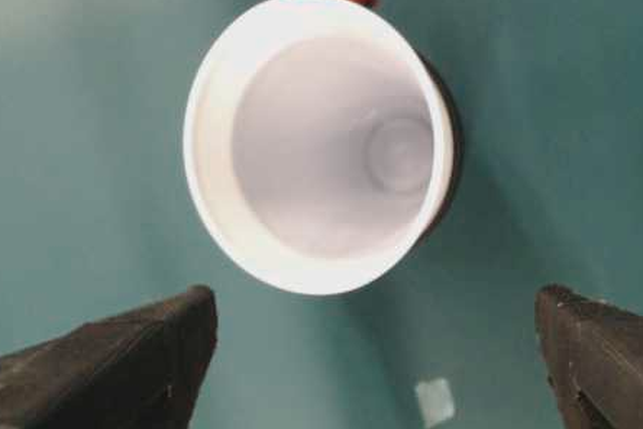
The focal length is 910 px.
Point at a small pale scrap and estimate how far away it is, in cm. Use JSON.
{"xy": [435, 402], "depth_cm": 34.3}
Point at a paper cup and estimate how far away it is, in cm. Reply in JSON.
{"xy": [320, 139], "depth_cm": 30.6}
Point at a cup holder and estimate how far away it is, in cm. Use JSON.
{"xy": [442, 139], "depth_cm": 24.0}
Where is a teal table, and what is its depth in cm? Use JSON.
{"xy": [627, 96], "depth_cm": 33.0}
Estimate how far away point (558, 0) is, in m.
0.328
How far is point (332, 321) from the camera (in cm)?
34.2
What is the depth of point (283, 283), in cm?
25.3
